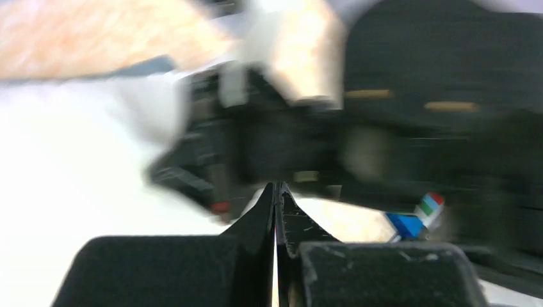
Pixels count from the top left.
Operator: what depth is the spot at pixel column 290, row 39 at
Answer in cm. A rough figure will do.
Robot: 57
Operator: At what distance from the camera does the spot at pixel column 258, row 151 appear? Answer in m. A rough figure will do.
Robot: 0.16
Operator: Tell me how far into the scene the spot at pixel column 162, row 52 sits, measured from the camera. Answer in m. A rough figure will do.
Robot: 0.47
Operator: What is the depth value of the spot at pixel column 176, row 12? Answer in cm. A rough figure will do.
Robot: 50
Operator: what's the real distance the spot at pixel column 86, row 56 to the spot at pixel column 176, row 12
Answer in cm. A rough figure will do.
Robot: 17
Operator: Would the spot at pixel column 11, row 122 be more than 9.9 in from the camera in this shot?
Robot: Yes.
